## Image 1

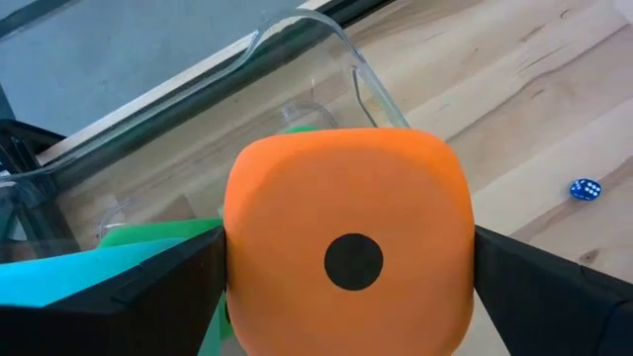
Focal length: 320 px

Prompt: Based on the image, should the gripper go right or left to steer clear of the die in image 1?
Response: left

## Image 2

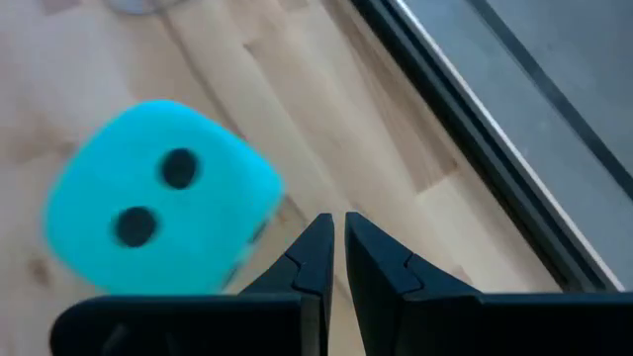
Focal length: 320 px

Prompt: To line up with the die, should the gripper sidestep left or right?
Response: left

